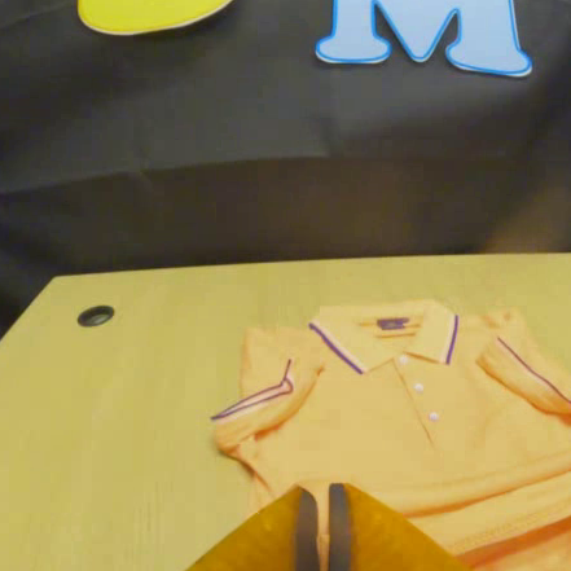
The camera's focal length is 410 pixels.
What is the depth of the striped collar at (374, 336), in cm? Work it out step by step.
Actual size ≈ 16.0 cm
Opposite edges: (325, 341), (455, 330)
Size in the image = √((455 − 325)² + (341 − 330)²) = 130 px
Depth = focal length × actual size / size in the image = 410 × 16.0 / 130 = 50.5 cm
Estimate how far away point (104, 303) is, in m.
0.569
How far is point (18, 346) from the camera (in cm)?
46.1
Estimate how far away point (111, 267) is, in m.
0.694
